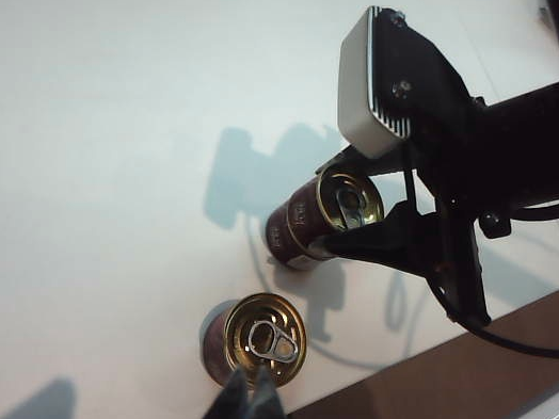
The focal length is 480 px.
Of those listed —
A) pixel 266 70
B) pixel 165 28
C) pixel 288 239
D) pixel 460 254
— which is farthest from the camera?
pixel 266 70

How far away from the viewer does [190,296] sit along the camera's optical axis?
0.31 m

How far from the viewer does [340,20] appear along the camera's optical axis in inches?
18.94

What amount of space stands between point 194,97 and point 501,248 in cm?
32.6

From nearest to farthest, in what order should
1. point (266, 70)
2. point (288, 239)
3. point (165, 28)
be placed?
1. point (288, 239)
2. point (165, 28)
3. point (266, 70)

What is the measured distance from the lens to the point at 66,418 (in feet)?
0.84

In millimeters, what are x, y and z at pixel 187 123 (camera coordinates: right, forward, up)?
(-67, 354, 63)

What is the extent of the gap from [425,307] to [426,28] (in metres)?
0.33

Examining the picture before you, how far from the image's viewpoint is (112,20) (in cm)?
35.5

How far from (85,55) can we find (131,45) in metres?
0.04

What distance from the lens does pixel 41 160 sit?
297mm

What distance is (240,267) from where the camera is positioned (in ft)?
1.09

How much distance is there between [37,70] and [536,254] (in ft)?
1.56

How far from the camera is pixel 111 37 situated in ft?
1.15

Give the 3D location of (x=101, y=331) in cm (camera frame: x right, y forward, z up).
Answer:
(-10.0, 27.9, -6.8)

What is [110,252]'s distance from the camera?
0.30 metres

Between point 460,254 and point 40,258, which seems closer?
point 460,254

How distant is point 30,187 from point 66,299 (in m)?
0.07

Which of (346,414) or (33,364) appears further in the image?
(346,414)

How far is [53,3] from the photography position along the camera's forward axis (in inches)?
13.31

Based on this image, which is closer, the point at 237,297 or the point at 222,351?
the point at 222,351

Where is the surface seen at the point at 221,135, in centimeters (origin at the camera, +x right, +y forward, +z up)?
(-4.4, 36.4, 5.6)

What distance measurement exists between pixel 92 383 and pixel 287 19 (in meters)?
0.34
